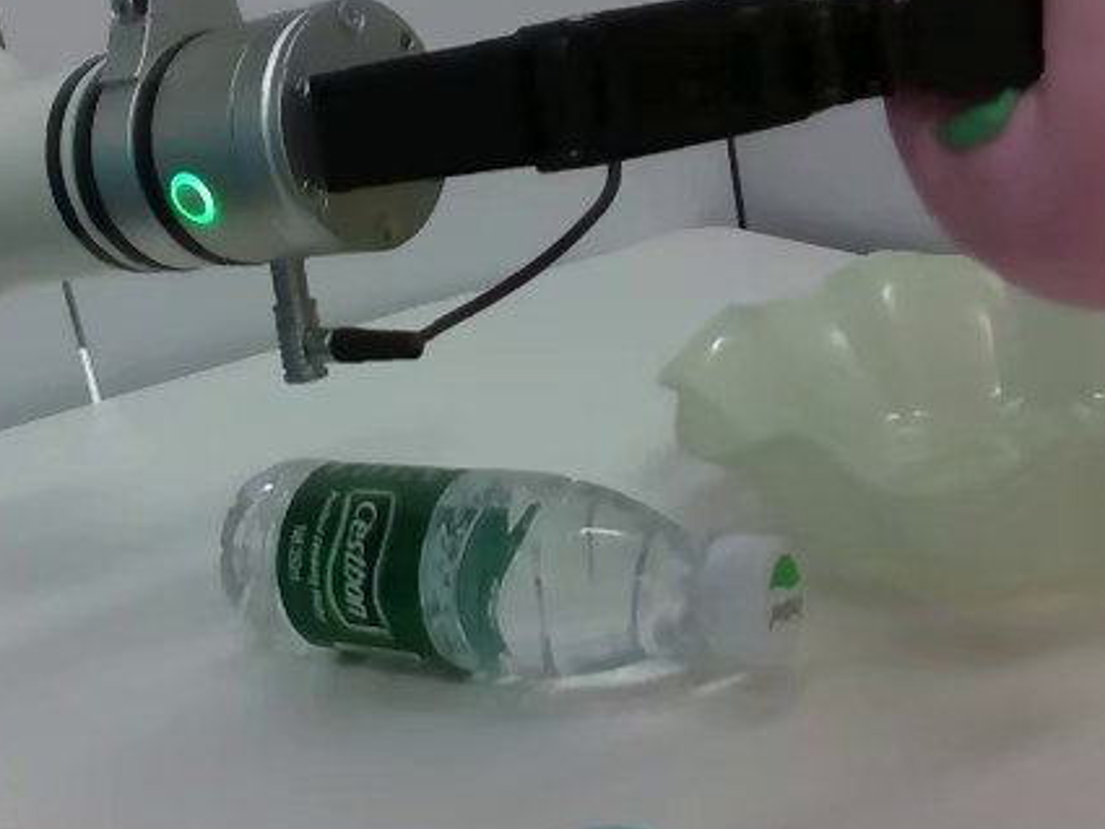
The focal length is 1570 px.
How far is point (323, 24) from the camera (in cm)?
34.3
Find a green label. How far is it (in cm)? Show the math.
Position in the image: (357, 521)
Edge pixels: (358, 647), (374, 465)
Apparent size = sqrt((374 - 358)^2 + (647 - 465)^2) = 183 px
Real size ≈ 5.5 cm
Depth = focal length * real size / apparent size = 1570 * 5.5 / 183 = 47.2 cm
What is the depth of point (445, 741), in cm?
44.5
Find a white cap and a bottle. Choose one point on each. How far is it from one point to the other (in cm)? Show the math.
White cap: at (752, 599), depth ≈ 41.0 cm
Bottle: at (469, 573), depth ≈ 44.4 cm
Difference in the image plane ≈ 7.0 cm
Depth difference = 44.4 - 41.0 = 3.4 cm
Total distance = sqrt(difference in the image plane^2 + depth difference^2) = sqrt(7.0^2 + 3.4^2) = 7.8 cm
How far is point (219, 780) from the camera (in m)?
0.45
